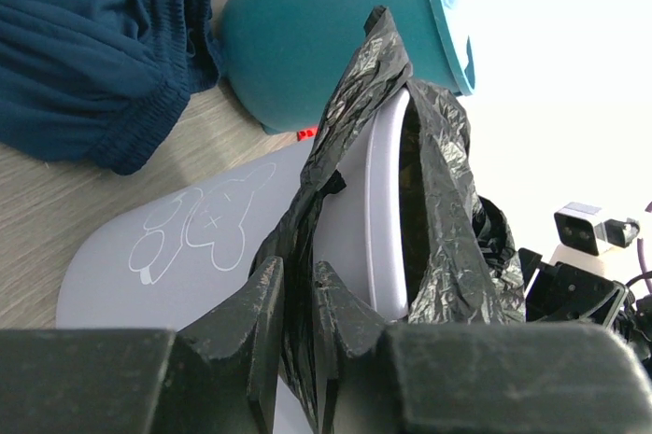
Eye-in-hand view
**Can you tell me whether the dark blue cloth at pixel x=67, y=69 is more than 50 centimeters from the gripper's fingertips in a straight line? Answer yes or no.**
No

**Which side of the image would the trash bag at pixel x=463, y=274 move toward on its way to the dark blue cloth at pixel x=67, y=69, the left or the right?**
left

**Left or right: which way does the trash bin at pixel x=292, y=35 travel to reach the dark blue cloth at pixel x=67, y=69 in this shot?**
left

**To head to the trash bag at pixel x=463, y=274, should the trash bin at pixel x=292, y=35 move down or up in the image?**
down

